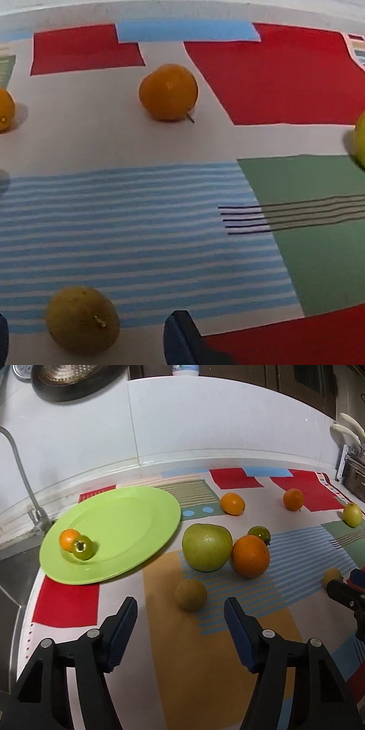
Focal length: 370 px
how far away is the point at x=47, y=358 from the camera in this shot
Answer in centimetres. The point at x=47, y=358 sits about 12.4cm away.
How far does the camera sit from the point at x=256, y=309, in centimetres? Depth: 15.4cm.
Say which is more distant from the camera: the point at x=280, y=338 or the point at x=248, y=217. The point at x=248, y=217 is deeper.
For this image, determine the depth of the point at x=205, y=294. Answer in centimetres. I'd estimate 15.6cm.
